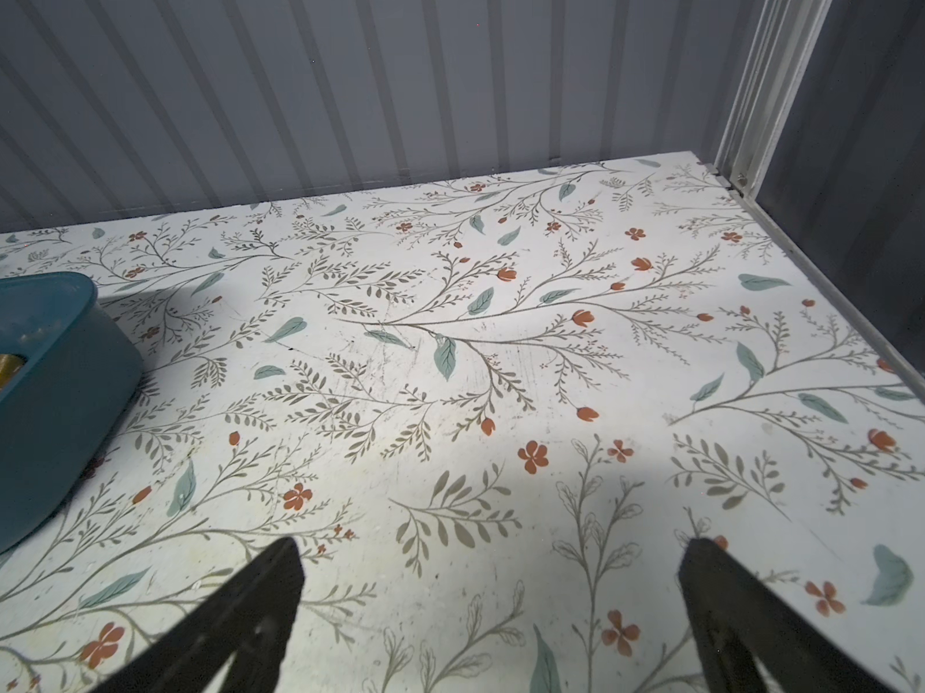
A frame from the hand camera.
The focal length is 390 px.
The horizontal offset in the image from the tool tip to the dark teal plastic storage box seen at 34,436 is 23.8 centimetres to the left.
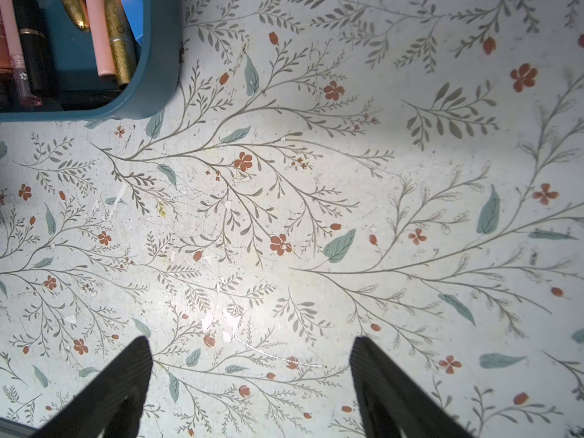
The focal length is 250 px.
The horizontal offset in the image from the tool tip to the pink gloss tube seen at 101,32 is 13.1 centimetres to the left.
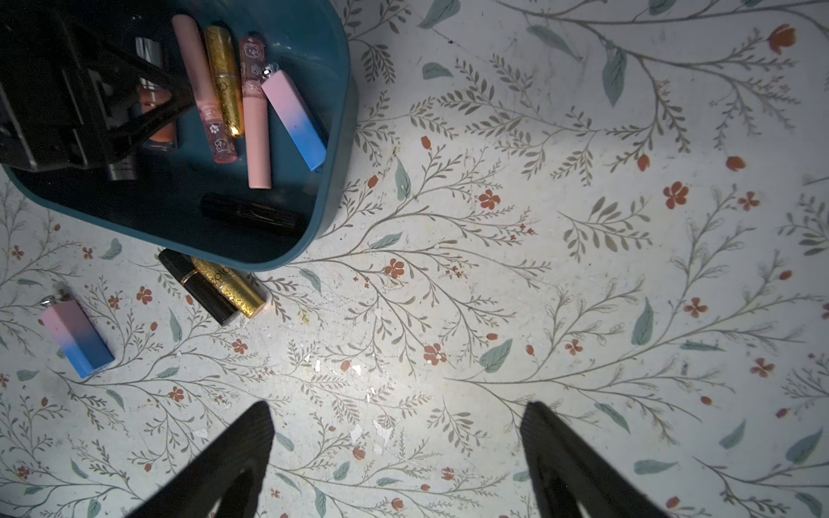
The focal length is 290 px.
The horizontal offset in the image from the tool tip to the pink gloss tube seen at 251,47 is 11.2 centimetres to the left.
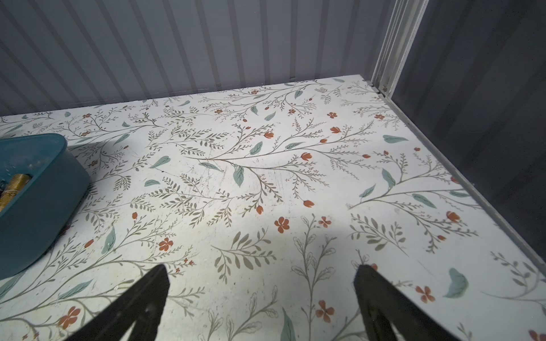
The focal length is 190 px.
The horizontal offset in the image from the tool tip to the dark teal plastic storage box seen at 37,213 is 23.7 centimetres to the left.
